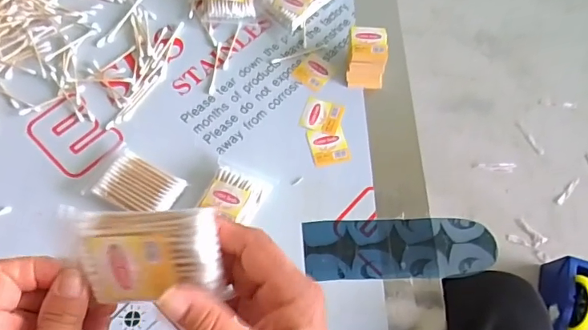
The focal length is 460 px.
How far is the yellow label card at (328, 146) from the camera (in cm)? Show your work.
Endpoints: (309, 149), (347, 141)
True size ~ 4.2 cm
Size in pixels = sqrt((347 - 309)**2 + (149 - 141)**2) = 39 px
Depth = focal length * true size / size in pixels = 460 * 4.2 / 39 = 49.5 cm
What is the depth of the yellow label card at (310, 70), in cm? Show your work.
Endpoints: (301, 61), (328, 81)
True size ~ 4.0 cm
Size in pixels = sqrt((328 - 301)**2 + (81 - 61)**2) = 34 px
Depth = focal length * true size / size in pixels = 460 * 4.0 / 34 = 54.1 cm
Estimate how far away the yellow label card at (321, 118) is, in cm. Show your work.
Endpoints: (303, 111), (341, 122)
True size ~ 4.5 cm
Size in pixels = sqrt((341 - 303)**2 + (122 - 111)**2) = 40 px
Depth = focal length * true size / size in pixels = 460 * 4.5 / 40 = 51.8 cm
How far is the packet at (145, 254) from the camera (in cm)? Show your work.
Endpoints: (60, 254), (221, 254)
True size ~ 8.7 cm
Size in pixels = 221 - 60 = 161 px
Depth = focal length * true size / size in pixels = 460 * 8.7 / 161 = 24.9 cm
